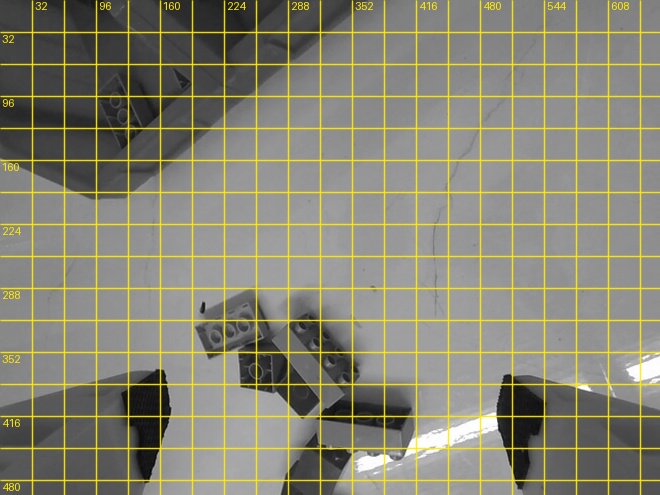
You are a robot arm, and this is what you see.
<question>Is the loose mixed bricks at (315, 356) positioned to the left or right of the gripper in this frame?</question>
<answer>Left.</answer>
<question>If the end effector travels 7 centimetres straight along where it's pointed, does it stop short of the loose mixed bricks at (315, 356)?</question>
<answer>Yes.</answer>
